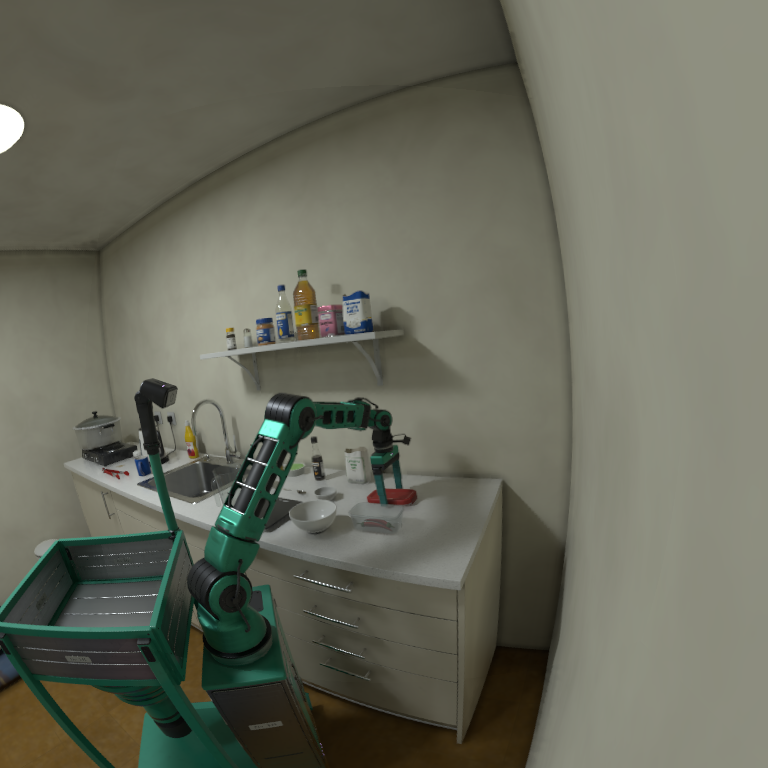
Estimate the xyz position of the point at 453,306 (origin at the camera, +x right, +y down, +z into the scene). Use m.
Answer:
(0.247, -0.275, 1.317)

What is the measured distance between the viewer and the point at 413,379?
143.0 centimetres

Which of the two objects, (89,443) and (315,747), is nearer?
(315,747)

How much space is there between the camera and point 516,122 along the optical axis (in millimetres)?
1084

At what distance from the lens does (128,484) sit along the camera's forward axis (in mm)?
1574

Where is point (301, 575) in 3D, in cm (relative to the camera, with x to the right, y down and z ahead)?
(-24.7, 57.3, 102.2)

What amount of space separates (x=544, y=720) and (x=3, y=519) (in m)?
3.218

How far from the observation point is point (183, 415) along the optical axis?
2.107 meters

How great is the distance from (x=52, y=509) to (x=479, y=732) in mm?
3034

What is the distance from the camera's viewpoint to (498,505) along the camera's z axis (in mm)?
1270

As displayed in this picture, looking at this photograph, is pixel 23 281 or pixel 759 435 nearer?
pixel 759 435

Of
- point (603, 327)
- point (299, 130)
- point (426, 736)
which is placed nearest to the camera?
point (603, 327)

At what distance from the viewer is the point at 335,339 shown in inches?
49.74

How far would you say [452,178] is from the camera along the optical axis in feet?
4.028

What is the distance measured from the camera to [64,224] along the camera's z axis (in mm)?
1702

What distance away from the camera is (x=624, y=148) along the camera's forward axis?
155 mm

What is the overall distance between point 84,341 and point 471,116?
3005 mm

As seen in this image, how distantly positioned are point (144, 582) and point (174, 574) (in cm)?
28.0

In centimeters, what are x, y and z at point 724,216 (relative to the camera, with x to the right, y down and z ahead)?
(9.8, -4.8, 7.0)

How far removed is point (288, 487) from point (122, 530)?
3.910ft

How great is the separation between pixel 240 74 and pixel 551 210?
3.957ft

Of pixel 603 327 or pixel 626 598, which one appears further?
pixel 603 327

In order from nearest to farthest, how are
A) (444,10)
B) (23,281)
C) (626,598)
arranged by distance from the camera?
(626,598) → (444,10) → (23,281)
